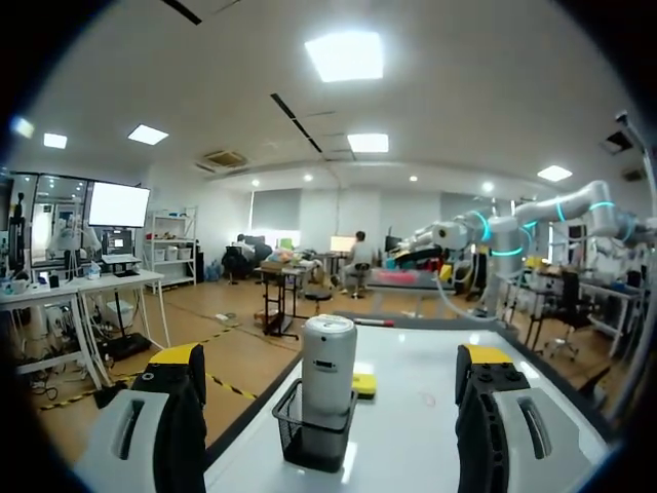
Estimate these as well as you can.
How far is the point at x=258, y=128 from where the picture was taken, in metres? The camera sees the point at x=258, y=128 at a depth of 2.625 metres.
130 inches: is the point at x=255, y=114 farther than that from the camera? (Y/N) N
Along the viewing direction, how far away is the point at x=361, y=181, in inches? The point at x=361, y=181 sits 186.6 inches from the camera.
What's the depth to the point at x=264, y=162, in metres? The depth of the point at x=264, y=162 is 4.046 metres.
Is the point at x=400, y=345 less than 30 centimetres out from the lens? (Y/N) N
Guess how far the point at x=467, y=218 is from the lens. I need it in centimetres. Seen from the camera, the point at x=467, y=218 lies at a depth of 54.3 centimetres.
